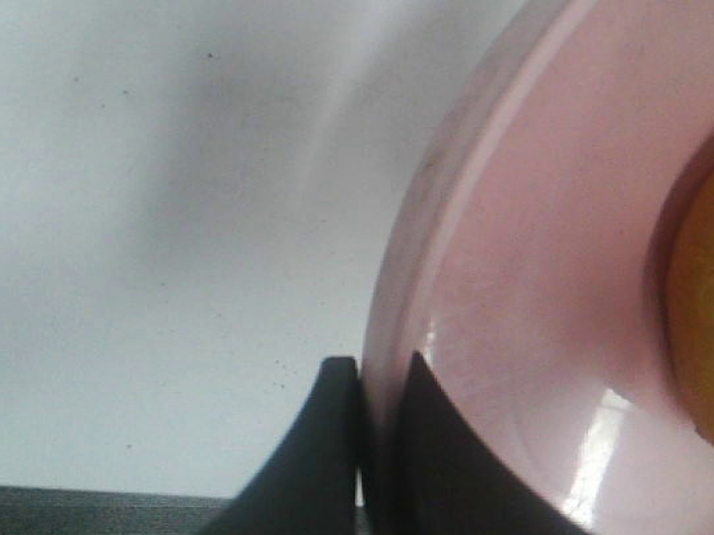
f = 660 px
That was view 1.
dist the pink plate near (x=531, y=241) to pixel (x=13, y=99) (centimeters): 12.2
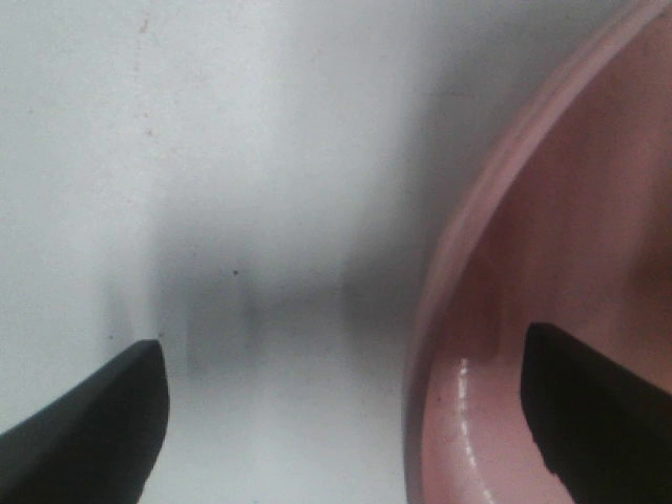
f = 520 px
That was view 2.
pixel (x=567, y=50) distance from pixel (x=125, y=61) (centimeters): 9.2
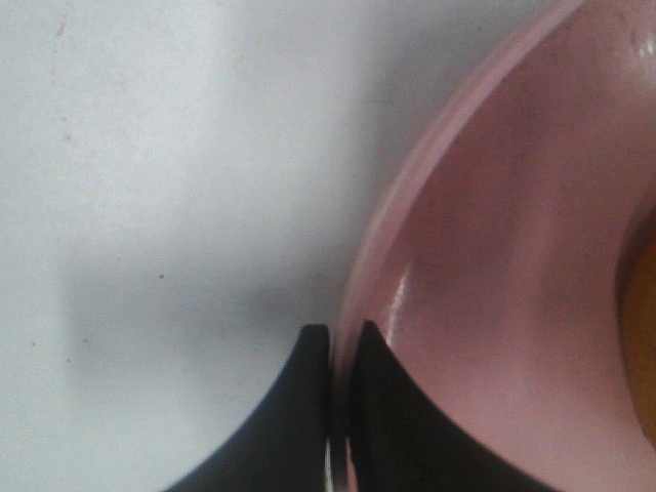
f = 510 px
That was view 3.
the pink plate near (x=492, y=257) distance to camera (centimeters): 12.5
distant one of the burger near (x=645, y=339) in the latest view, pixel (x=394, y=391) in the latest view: burger near (x=645, y=339) in the latest view
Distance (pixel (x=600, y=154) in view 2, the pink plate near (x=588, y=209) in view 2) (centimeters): 1.2
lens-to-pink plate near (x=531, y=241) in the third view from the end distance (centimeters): 12.1
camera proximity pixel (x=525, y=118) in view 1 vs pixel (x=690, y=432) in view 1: pixel (x=525, y=118) in view 1
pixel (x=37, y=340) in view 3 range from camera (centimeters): 12.1
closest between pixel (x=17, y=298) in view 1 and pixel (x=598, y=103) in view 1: pixel (x=598, y=103) in view 1
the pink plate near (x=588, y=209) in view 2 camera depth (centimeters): 11.7
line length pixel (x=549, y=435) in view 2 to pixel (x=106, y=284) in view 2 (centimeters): 9.6
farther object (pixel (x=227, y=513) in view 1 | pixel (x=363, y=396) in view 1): pixel (x=363, y=396) in view 1
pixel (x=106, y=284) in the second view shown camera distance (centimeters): 11.9
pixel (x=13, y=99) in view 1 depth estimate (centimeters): 15.5
